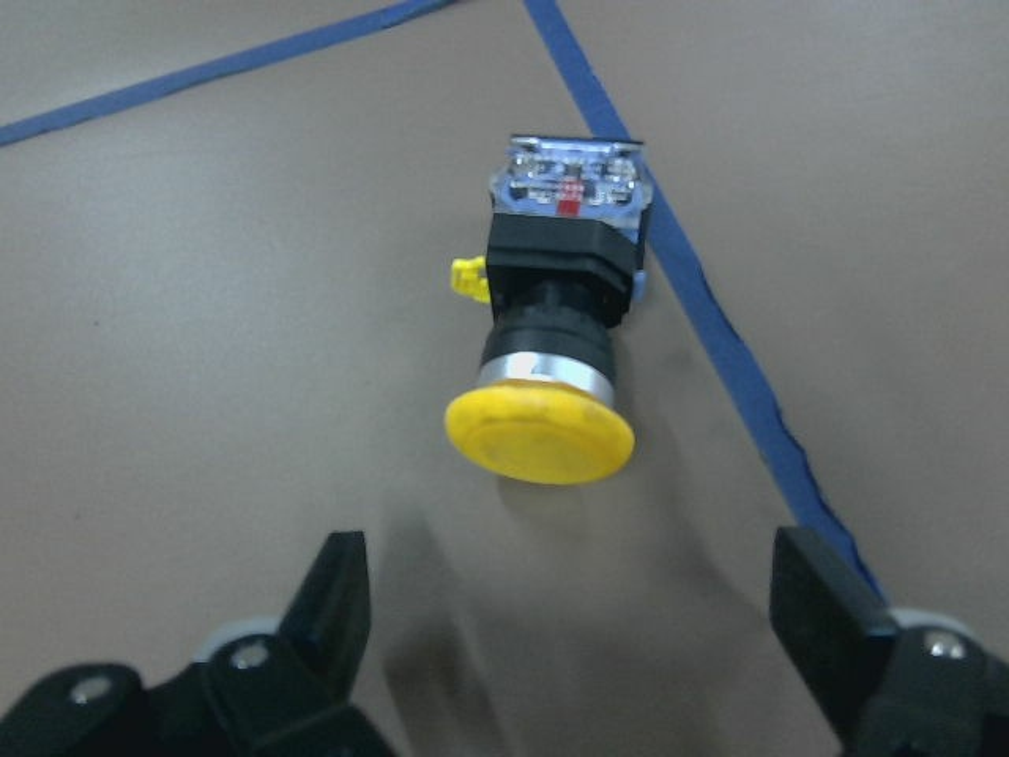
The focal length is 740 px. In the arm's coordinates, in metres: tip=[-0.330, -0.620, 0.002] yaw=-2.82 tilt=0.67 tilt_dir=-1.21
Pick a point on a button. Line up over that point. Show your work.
Button: pixel (544, 339)
Where the gripper would land: (570, 557)
Offset right in the image ≈ -0.004 m
Offset up in the image ≈ 0.037 m
Image right, in the arm's axes = (cos(yaw), sin(yaw)) = (cos(-2.82), sin(-2.82)) = (-0.949, -0.316)
Image up, in the arm's axes = (-sin(yaw), cos(yaw)) = (0.316, -0.949)
Move = offset right * image right + offset up * image up = -0.004 * (-0.949, -0.316) + 0.037 * (0.316, -0.949) = (0.015, -0.034) m
New position = tip + move = (-0.330, -0.620) + (0.015, -0.034) = (-0.315, -0.654) m
Distance to move = sqrt(0.015^2 + (-0.034)^2) = 0.037 m
Lined up before moving (within 0.02 m)? 0.037 >= 0.02, so no
